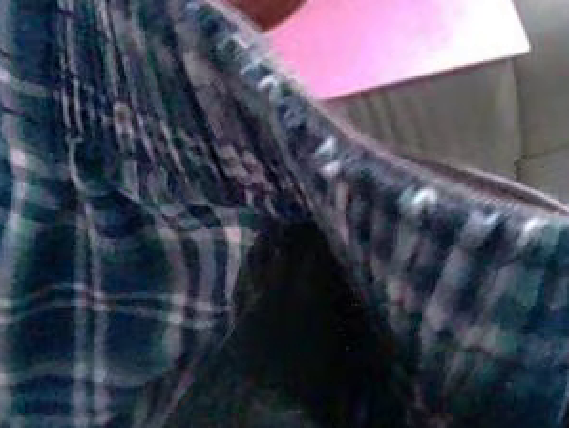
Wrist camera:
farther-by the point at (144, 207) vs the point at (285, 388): 4.8 centimetres
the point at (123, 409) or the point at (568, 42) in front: the point at (123, 409)
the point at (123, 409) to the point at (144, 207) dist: 3.2 centimetres
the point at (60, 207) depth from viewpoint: 11.9 centimetres
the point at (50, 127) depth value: 11.7 centimetres
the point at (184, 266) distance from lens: 10.7 centimetres
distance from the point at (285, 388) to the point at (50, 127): 7.1 centimetres
